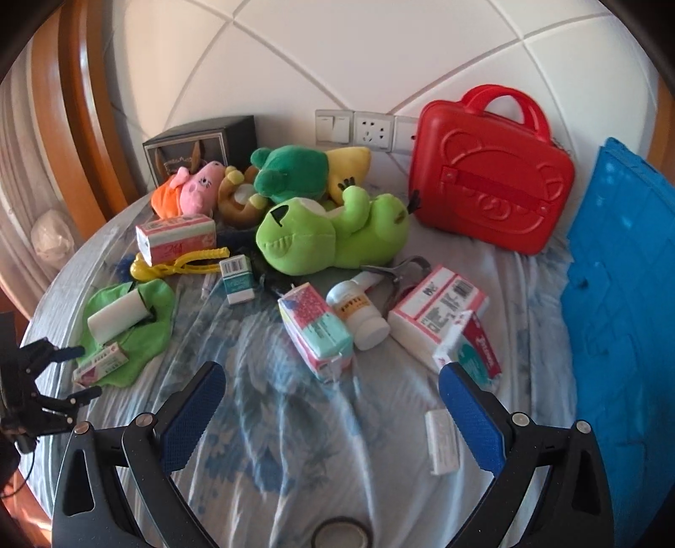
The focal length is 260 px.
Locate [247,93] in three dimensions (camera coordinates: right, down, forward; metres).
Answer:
(-0.188, -0.430, 0.434)

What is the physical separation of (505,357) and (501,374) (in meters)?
0.027

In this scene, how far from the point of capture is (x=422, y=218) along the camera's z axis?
17.06 inches

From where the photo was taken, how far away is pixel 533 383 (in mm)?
245

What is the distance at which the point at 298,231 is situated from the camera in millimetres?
282

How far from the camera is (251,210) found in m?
0.391

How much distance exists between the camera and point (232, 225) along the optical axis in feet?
1.389

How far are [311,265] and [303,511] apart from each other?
0.273 meters

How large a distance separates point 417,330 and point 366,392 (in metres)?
0.085

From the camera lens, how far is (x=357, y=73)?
377 mm

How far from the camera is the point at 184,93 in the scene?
429mm

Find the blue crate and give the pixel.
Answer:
[624,321]

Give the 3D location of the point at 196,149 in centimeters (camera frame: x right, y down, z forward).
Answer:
(-27.5, -28.2, 42.0)

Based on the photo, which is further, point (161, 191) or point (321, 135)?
point (321, 135)

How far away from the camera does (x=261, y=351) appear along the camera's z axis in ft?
0.971

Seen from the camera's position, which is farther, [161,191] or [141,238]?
[161,191]

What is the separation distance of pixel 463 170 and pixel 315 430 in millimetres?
407

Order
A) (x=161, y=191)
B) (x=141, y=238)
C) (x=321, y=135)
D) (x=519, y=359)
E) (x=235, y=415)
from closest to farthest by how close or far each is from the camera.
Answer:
(x=235, y=415), (x=519, y=359), (x=141, y=238), (x=161, y=191), (x=321, y=135)
